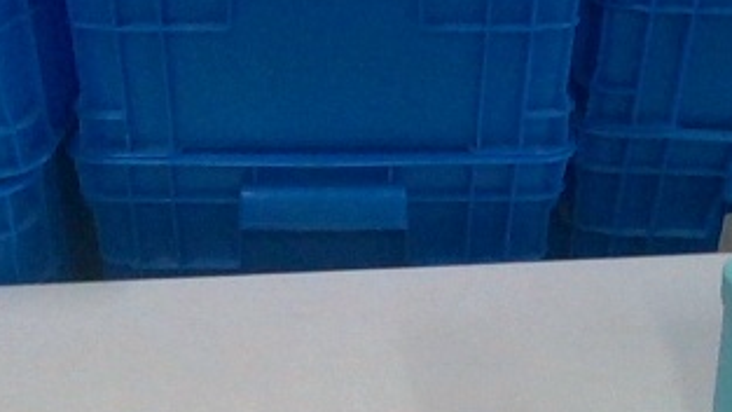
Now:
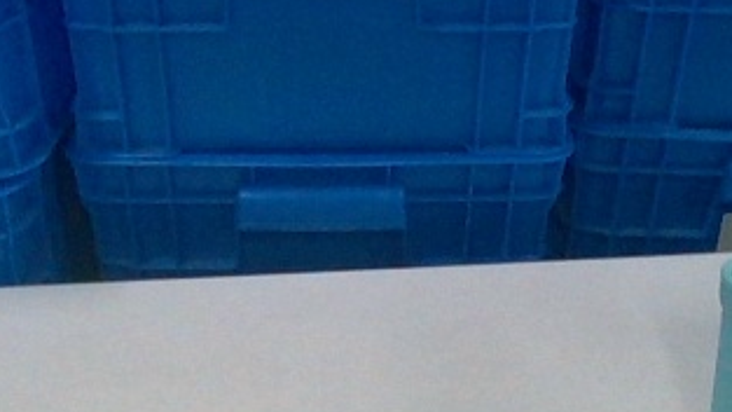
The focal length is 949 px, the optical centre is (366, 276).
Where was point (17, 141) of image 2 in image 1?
[20, 140]
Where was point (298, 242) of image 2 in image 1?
[300, 241]
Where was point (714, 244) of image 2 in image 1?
[715, 244]
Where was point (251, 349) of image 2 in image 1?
[253, 349]
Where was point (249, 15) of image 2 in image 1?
[251, 15]
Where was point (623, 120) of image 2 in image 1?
[624, 120]
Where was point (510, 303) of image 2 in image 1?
[512, 302]
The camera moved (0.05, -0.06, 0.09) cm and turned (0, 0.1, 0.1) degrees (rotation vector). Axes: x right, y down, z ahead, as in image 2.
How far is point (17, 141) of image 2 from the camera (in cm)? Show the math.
Match in image 1: (20, 140)
Lens distortion: small
With the camera's turn undone = (20, 140) rotated by (0, -0.1, -0.1) degrees = (18, 141)
Disparity in x = 18 − 17 = 1 px, too small to triangulate
Depth ≈ 52.6 cm
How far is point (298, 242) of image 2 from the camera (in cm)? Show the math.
Match in image 1: (300, 241)
Lens distortion: small
With the camera's turn undone = (300, 241) rotated by (0, -0.1, -0.1) degrees = (298, 241)
Disparity in y = 241 − 242 = -1 px, too small to triangulate
Depth ≈ 60.0 cm
